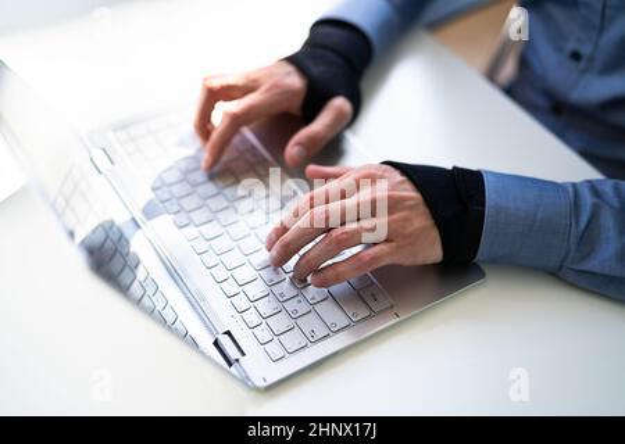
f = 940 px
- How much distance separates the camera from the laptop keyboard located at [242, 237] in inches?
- approx. 32.6 inches
